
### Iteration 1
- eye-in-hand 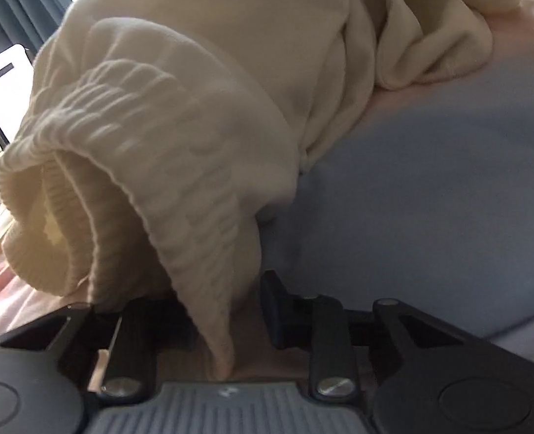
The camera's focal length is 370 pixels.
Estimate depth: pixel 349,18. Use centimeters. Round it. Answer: 23 cm
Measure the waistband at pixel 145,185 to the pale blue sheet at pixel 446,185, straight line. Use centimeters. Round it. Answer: 14 cm
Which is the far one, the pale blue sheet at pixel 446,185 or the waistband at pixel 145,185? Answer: the pale blue sheet

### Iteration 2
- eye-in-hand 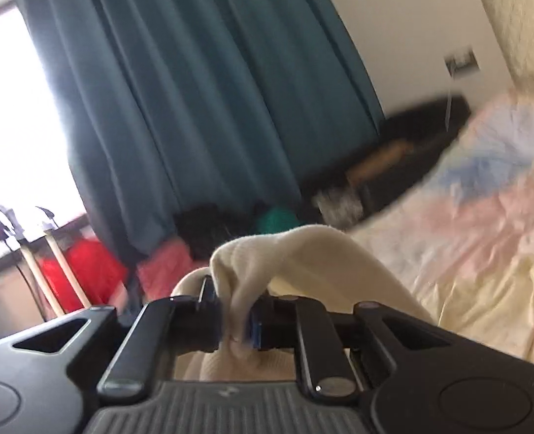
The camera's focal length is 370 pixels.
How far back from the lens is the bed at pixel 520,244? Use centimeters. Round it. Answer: 30 cm

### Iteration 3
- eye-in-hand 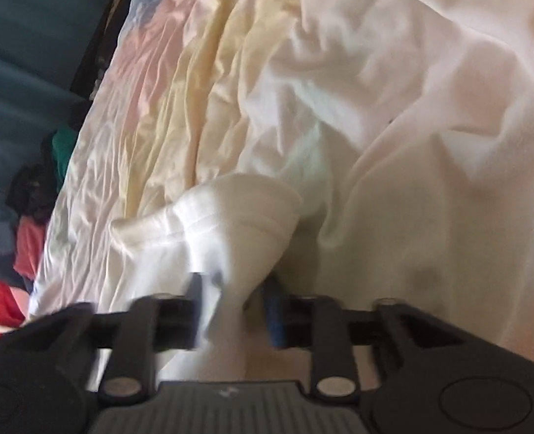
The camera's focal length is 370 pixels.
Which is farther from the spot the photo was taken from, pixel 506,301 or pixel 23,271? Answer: pixel 23,271

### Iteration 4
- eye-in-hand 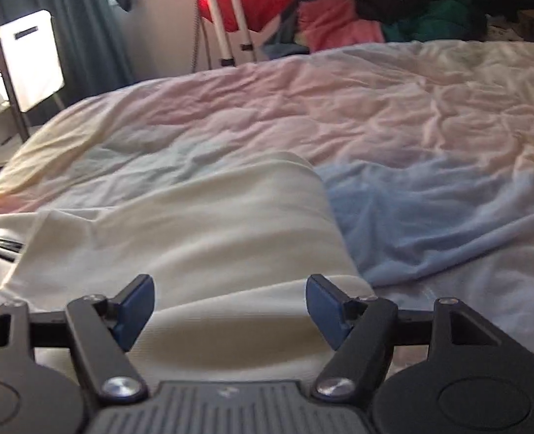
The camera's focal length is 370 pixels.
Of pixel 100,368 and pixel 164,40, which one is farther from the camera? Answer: pixel 164,40
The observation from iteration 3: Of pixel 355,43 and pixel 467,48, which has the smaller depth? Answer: pixel 467,48
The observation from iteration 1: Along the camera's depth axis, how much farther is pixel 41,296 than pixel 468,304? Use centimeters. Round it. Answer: 12 cm
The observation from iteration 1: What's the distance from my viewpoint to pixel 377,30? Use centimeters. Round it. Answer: 24 cm
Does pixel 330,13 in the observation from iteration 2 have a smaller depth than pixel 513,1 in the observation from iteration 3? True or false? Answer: false
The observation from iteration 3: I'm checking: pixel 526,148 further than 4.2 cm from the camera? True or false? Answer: true
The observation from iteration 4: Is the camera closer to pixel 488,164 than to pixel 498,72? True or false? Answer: true
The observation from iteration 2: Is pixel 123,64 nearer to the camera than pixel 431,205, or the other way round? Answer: pixel 431,205
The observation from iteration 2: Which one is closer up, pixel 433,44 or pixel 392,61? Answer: pixel 433,44
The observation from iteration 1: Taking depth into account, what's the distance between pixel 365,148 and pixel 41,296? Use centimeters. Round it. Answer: 25 cm
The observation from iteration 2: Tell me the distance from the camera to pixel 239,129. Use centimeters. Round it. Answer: 157 cm
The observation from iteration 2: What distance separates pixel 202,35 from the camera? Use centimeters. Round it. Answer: 148 cm
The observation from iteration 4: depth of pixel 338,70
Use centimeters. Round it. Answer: 51 cm
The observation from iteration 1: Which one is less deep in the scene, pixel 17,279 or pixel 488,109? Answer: pixel 488,109
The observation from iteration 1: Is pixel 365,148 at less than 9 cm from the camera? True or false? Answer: false
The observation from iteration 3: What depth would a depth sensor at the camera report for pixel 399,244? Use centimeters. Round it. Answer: 13 cm
